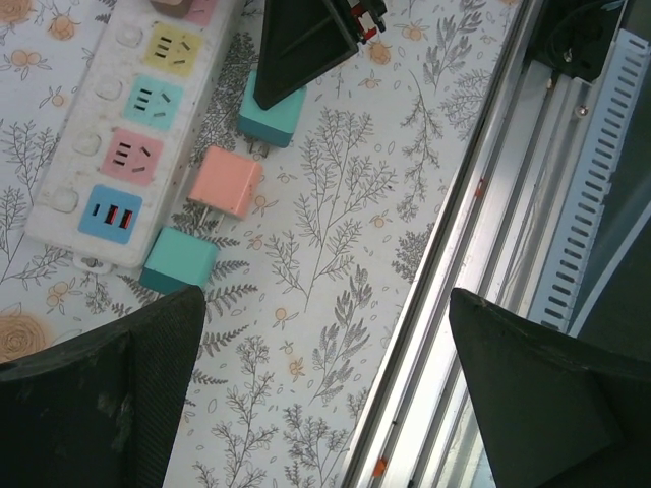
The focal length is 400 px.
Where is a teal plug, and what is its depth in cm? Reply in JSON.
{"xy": [270, 114], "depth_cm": 29.3}
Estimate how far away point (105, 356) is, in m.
0.084
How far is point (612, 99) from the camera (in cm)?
36.9
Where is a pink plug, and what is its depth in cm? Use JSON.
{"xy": [225, 183], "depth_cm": 28.3}
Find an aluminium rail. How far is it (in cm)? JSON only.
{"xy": [479, 263], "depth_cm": 33.4}
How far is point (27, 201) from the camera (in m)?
0.289
